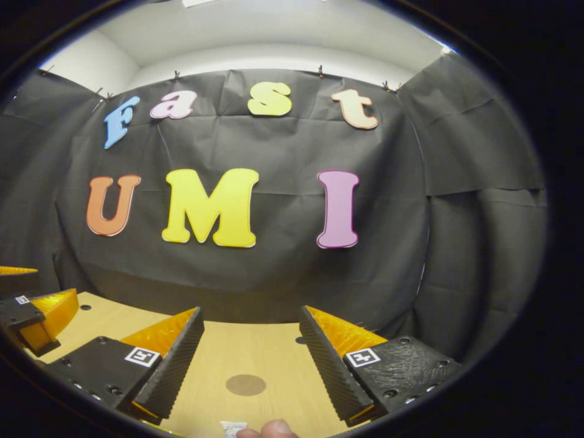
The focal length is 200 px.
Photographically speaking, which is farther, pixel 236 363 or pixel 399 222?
pixel 399 222

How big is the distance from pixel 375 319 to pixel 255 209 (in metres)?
0.728

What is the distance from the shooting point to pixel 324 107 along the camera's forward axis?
0.799 m

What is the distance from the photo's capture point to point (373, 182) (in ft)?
2.427

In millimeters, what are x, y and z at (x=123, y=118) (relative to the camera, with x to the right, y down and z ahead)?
(-826, -622, 578)

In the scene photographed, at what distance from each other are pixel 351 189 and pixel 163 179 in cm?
72.2

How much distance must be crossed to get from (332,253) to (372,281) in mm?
227

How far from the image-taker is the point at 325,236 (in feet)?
2.234

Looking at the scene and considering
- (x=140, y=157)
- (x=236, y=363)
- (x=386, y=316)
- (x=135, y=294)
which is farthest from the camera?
(x=386, y=316)

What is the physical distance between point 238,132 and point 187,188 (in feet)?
1.086

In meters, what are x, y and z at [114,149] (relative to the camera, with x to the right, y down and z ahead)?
(-0.799, -0.389, 0.564)

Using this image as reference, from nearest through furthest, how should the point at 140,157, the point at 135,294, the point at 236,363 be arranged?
the point at 236,363 → the point at 135,294 → the point at 140,157

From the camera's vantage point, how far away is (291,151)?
0.730 m

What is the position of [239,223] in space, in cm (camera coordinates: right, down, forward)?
(-17.8, 1.8, 65.3)

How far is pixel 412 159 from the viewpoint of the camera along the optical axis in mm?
791

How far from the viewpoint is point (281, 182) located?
69.9 cm

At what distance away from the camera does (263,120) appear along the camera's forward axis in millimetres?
734

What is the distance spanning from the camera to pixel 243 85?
743mm

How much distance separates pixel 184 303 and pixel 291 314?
40.1 centimetres

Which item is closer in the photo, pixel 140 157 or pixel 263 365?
pixel 263 365

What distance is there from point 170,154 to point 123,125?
0.412 metres

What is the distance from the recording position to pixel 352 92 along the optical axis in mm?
835

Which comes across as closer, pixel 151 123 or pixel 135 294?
pixel 135 294
